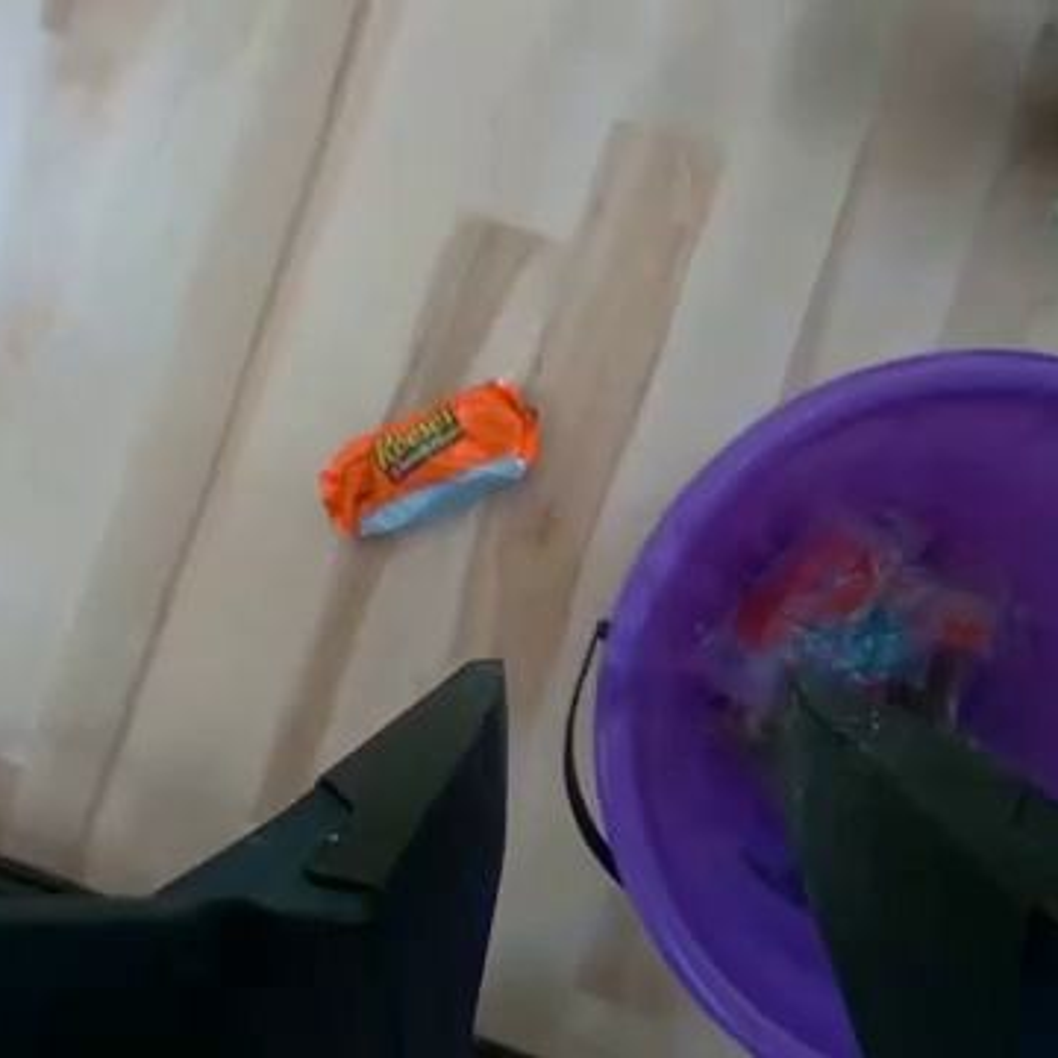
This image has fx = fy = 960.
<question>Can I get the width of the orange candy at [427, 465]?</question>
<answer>3.7 centimetres</answer>
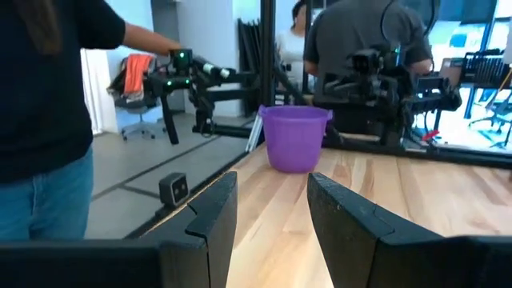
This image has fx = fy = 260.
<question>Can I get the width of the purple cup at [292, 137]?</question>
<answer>12.7 centimetres</answer>
